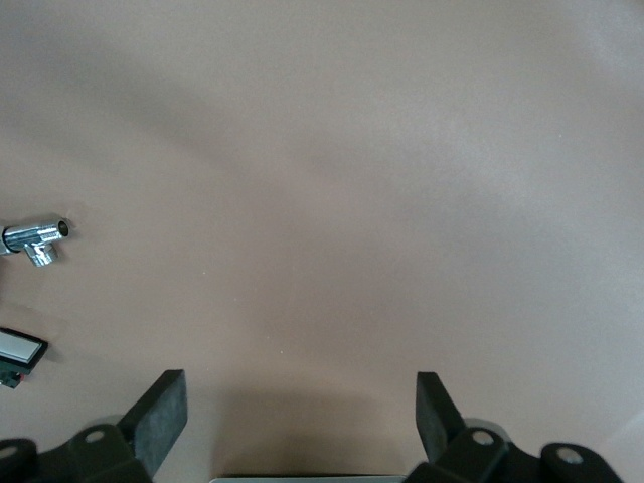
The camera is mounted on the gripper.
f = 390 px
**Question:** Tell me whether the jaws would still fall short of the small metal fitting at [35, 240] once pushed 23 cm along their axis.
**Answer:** No.

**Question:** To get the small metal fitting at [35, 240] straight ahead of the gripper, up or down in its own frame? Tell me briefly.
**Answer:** Shift up.

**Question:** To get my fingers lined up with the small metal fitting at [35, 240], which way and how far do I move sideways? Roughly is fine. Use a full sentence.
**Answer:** The off-center distance of the small metal fitting at [35, 240] from the gripper centerline is 24 cm to the left.

